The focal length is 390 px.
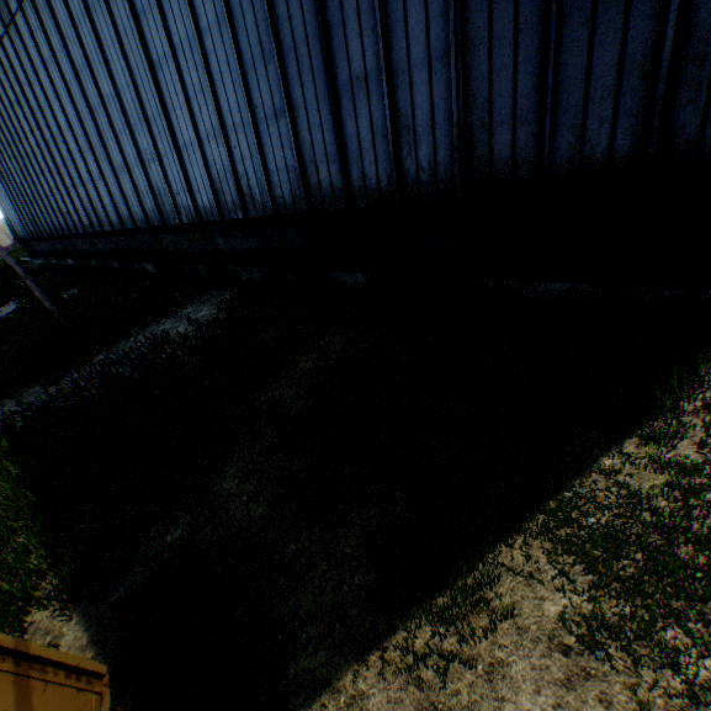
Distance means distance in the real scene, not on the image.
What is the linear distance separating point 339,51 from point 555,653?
33.6 feet

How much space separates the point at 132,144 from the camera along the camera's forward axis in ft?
49.2

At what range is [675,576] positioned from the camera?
377cm

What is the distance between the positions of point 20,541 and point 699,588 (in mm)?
9706

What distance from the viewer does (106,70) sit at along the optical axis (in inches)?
541

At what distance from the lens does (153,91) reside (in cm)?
1272

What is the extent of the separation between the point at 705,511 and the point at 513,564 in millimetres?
2047

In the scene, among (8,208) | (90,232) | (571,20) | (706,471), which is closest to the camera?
(706,471)

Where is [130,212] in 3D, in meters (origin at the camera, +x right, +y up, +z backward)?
(-10.06, 6.35, -17.48)

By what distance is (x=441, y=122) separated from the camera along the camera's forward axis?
7.44m

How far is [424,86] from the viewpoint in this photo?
7370mm

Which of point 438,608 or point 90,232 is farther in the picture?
point 90,232

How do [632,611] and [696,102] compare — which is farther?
[696,102]

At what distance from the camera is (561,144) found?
642 cm

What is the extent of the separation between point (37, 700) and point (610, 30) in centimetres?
953

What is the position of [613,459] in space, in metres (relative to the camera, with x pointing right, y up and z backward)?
(3.24, -1.31, -5.03)

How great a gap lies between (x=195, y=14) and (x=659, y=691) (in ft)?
49.2

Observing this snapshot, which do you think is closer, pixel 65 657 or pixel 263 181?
pixel 65 657

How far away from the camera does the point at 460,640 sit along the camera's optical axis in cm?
391

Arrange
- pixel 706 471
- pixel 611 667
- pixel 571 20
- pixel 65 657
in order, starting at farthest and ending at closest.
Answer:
pixel 571 20 → pixel 706 471 → pixel 611 667 → pixel 65 657

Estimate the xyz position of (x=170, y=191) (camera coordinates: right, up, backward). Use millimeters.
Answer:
(-6844, 6033, -14550)

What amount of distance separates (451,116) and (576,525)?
6.88m

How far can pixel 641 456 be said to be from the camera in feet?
16.0
